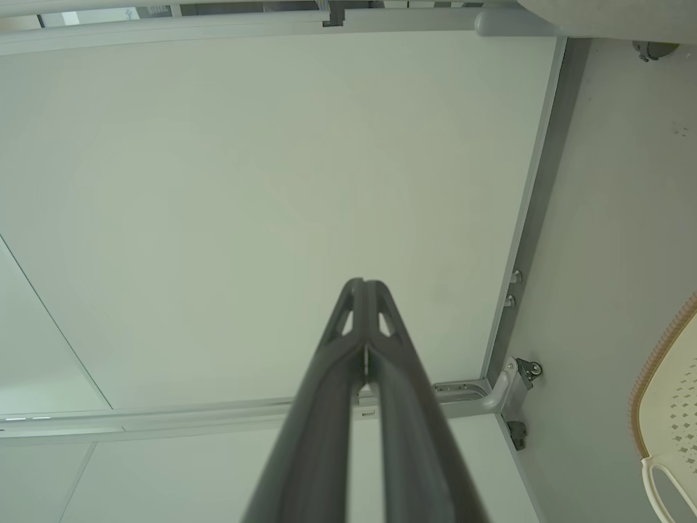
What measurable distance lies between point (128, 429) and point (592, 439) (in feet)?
3.841

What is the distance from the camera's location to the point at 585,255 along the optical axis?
70.1 centimetres

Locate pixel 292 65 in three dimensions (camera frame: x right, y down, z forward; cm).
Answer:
(-9.9, -34.9, 62.8)

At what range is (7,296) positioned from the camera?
82.9cm

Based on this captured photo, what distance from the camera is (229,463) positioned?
907 millimetres

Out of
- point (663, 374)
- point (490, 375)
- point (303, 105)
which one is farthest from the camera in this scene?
point (490, 375)

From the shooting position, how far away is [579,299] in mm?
729

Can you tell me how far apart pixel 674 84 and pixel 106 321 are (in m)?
1.218

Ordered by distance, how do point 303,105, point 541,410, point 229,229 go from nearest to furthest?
1. point 303,105
2. point 229,229
3. point 541,410

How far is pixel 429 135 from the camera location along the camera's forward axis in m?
0.704

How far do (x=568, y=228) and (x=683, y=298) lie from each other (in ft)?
0.911

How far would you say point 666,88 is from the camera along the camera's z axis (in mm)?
493

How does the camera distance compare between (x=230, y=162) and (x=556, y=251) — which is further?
(x=556, y=251)

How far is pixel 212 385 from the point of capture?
3.430 feet

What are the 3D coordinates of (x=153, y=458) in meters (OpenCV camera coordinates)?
(-0.510, 0.517, 0.923)

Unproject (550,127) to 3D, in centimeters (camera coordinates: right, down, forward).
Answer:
(43.4, -28.8, 75.1)

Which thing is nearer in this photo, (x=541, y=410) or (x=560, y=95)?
(x=560, y=95)

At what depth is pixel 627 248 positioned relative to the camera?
59.5cm

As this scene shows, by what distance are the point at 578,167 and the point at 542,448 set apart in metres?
0.708

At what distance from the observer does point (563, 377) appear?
0.798m

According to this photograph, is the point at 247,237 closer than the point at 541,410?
Yes

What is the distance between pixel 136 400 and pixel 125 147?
77.1cm

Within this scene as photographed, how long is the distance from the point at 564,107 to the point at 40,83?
0.997m
